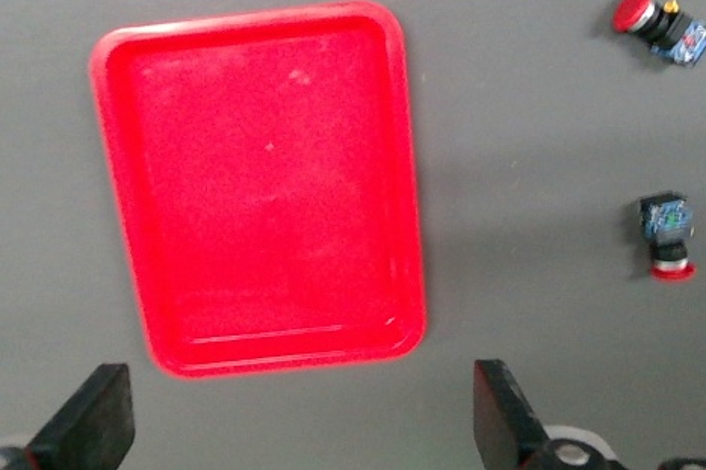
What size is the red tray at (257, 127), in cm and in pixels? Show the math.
Actual size ≈ 33.4 cm
Opposite edges: (242, 14), (279, 367)
Apparent size = √((279 - 242)² + (367 - 14)²) = 355 px
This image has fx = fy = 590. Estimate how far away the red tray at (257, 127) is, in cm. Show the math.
Depth = focal length × actual size / apparent size = 590 × 33.4 / 355 = 55.5 cm
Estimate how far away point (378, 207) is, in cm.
55.2
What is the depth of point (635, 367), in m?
0.598
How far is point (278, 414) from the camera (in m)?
0.607
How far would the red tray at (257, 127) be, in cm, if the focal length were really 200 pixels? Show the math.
Depth = focal length × actual size / apparent size = 200 × 33.4 / 355 = 18.8 cm
